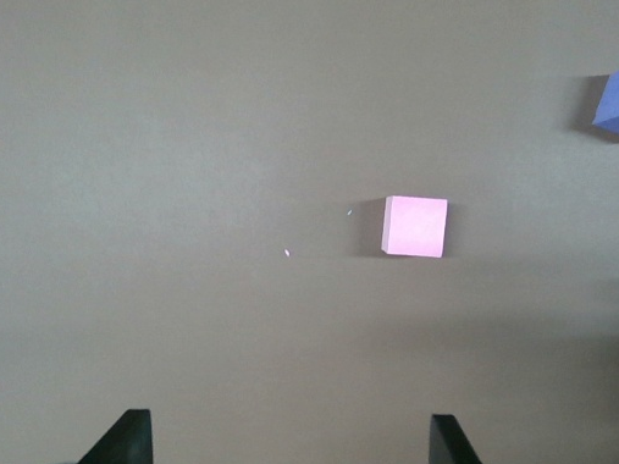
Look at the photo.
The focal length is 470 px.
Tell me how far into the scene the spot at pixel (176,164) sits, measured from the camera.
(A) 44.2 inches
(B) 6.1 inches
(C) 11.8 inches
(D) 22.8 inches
(D) 22.8 inches
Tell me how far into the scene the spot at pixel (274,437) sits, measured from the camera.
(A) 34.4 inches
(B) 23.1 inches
(B) 23.1 inches
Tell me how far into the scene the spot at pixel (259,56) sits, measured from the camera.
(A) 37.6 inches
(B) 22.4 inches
(B) 22.4 inches
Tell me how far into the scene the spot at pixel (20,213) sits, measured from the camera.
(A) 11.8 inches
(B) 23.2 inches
(B) 23.2 inches
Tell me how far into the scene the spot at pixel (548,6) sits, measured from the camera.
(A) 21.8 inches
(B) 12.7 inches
(A) 21.8 inches
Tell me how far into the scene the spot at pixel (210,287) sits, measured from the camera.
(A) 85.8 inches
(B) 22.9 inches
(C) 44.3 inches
(B) 22.9 inches
